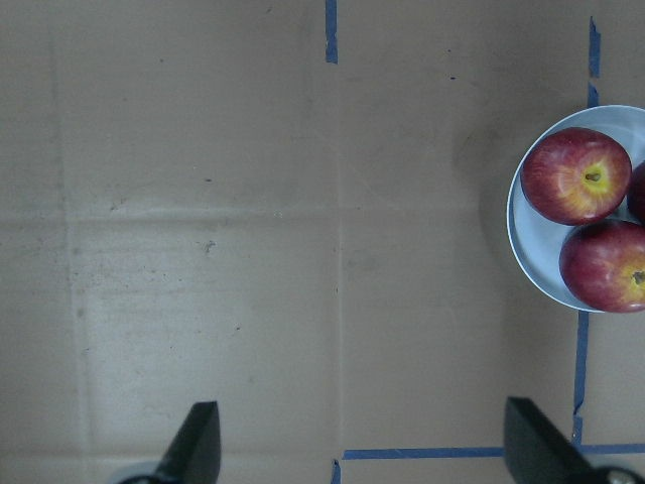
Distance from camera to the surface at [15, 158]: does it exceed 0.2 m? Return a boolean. True
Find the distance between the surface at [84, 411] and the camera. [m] Approx. 0.453 m
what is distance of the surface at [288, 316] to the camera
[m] Approx. 0.443 m
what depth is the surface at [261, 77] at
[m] Approx. 0.418 m
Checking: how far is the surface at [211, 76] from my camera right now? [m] Approx. 0.417 m
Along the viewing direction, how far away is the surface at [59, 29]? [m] Approx. 0.412 m
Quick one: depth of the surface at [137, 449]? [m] Approx. 0.458 m
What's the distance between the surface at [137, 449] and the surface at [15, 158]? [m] Approx. 0.298 m
